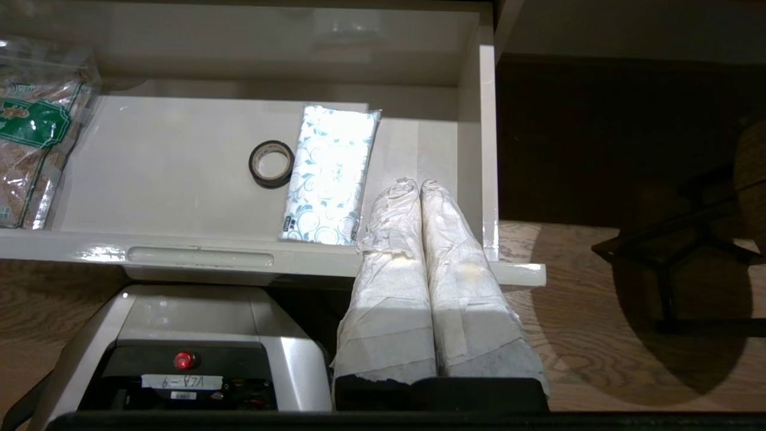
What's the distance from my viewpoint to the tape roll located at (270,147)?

The camera is 55.1 cm from the tape roll located at (270,147).

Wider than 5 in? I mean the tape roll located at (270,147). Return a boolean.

False

